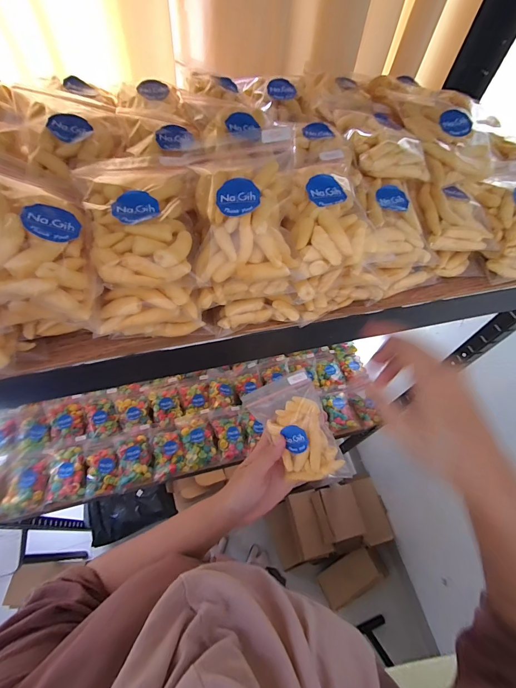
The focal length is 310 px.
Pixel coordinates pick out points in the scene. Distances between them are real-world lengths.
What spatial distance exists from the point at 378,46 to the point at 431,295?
35.8 centimetres

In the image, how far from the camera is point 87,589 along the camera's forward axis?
302 millimetres

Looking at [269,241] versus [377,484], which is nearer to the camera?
[269,241]

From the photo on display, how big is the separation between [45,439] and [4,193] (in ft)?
2.08

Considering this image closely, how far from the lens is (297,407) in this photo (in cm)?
30.9

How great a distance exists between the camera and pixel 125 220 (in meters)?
0.19

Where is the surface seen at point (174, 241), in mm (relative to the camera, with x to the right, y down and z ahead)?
(-54, -66, 201)

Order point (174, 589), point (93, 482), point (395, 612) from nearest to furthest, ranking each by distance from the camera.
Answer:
point (174, 589)
point (93, 482)
point (395, 612)

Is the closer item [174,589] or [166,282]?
[166,282]

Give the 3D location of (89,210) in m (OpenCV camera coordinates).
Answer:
(-0.105, -0.083, 0.194)

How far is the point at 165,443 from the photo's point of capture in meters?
0.66

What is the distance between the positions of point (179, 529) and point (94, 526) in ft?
3.35

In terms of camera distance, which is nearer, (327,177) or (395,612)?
(327,177)

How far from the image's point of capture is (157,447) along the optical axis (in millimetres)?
662

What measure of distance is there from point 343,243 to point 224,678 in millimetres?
271

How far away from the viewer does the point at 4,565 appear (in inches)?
31.56

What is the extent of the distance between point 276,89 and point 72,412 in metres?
0.70

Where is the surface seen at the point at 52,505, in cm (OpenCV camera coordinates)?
(-41.4, 32.7, 62.7)

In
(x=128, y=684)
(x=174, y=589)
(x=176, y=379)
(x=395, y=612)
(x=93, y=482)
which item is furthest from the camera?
(x=395, y=612)

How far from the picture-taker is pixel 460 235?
0.27 metres

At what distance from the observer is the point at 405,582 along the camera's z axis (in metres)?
1.13

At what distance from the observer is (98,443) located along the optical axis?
66.9 centimetres

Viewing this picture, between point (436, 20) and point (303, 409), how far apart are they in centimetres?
49.9
